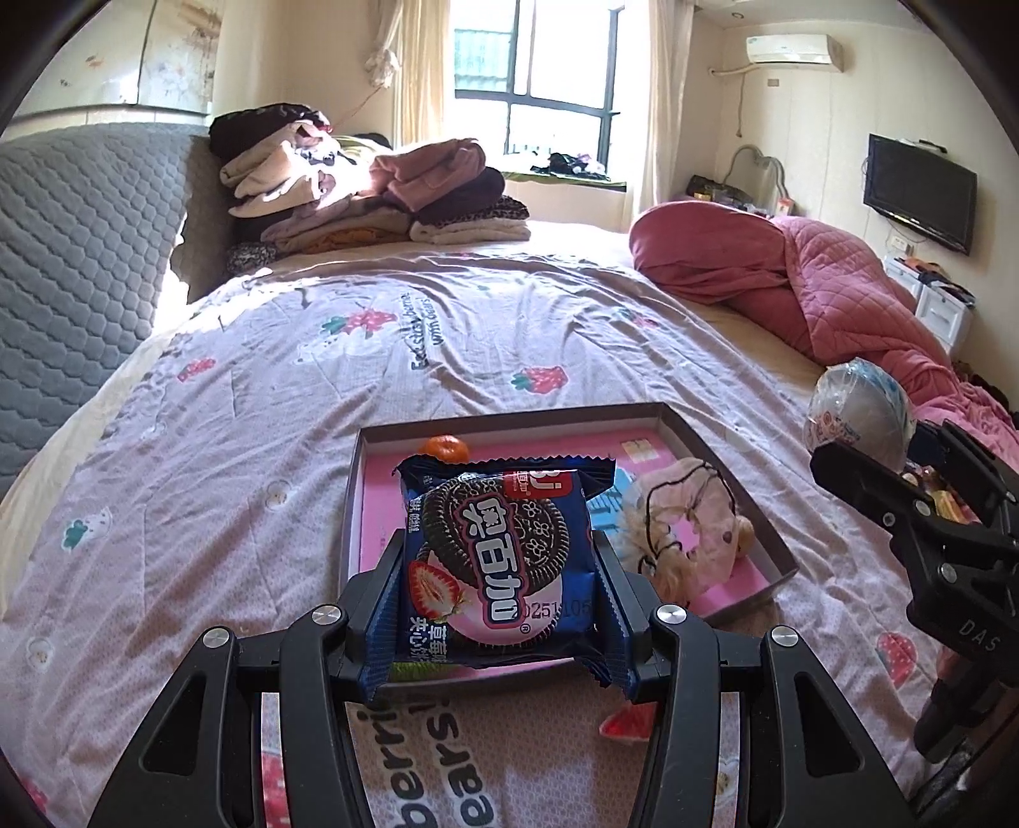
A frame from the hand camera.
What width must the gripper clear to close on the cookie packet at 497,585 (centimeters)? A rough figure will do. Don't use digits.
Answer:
five centimetres
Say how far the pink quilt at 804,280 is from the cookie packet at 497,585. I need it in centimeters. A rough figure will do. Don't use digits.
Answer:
ninety centimetres
